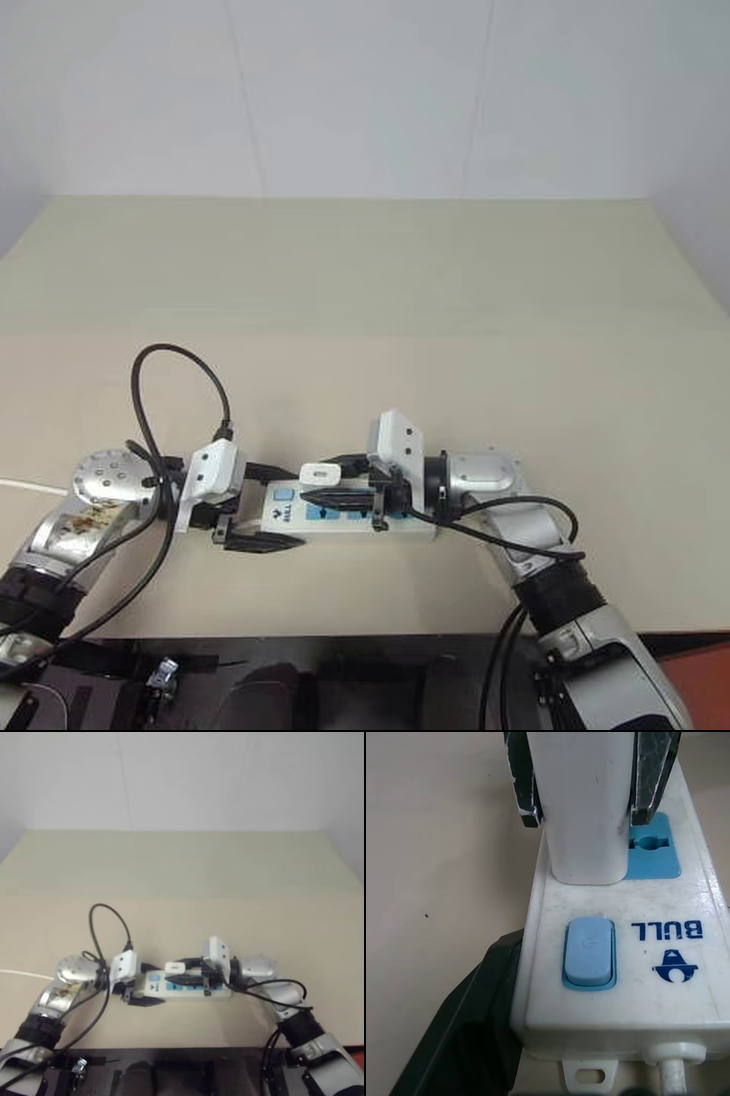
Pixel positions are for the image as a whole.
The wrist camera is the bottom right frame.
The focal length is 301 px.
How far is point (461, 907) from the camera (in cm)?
12.3
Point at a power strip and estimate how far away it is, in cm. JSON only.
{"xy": [633, 959], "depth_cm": 7.4}
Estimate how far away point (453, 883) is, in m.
0.131
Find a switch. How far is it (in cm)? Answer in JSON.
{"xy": [589, 954], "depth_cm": 7.2}
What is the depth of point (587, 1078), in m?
0.083
